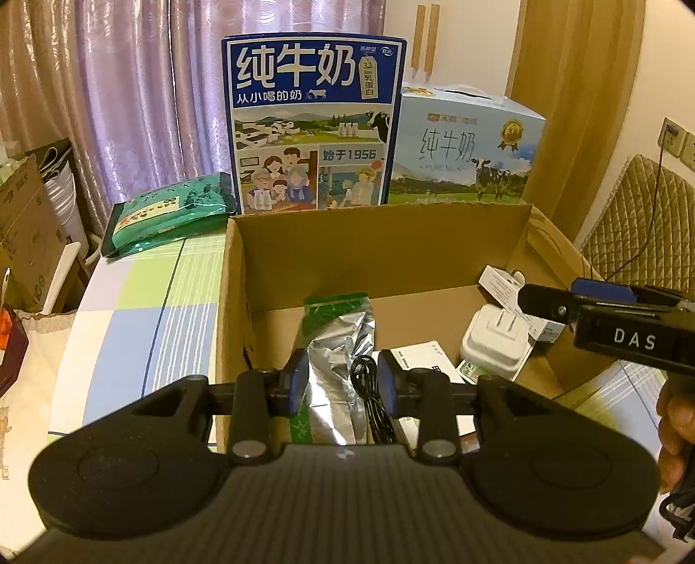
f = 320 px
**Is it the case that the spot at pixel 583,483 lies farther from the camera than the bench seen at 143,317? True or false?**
false

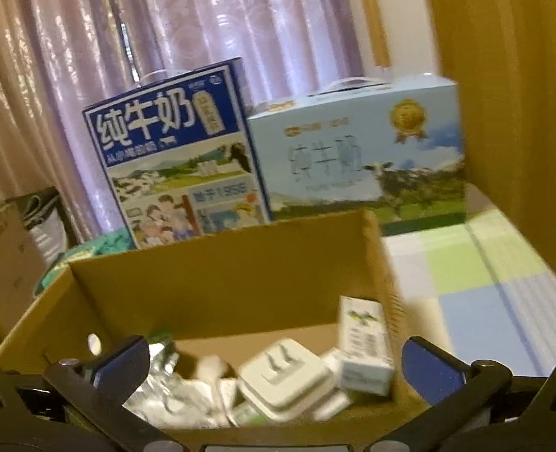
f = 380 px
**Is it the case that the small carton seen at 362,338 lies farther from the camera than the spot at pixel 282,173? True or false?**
false

